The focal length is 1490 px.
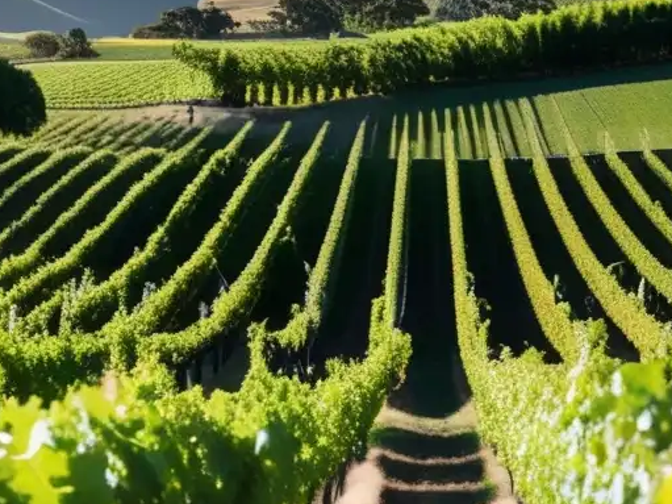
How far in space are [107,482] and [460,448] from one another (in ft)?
77.6

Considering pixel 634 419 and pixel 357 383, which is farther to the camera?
pixel 357 383

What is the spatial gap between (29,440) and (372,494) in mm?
16921

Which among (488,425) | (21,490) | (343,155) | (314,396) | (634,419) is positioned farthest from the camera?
(343,155)

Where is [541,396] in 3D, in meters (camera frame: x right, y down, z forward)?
(2.50, 1.77, 18.20)

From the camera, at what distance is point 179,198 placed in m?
53.3

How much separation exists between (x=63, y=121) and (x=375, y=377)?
140 feet

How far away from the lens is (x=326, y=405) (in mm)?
21676

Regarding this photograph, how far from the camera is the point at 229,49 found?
233 feet

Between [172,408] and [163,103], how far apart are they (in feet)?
188

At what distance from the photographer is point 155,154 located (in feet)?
190

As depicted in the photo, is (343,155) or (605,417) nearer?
(605,417)

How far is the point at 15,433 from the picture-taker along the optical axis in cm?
869

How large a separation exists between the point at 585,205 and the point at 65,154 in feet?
64.6

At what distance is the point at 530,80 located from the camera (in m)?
74.8

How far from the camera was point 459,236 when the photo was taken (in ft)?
160

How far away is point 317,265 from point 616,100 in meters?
26.0

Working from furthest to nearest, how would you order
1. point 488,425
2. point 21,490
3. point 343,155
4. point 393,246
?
1. point 343,155
2. point 393,246
3. point 488,425
4. point 21,490

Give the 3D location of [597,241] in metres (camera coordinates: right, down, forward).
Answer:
(8.50, -0.32, 48.08)

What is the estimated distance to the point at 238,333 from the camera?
43.1 meters

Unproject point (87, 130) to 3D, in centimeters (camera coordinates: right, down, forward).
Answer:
(-1080, -530, 6598)

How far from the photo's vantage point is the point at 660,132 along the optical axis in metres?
62.0

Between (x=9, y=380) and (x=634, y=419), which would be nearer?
(x=634, y=419)
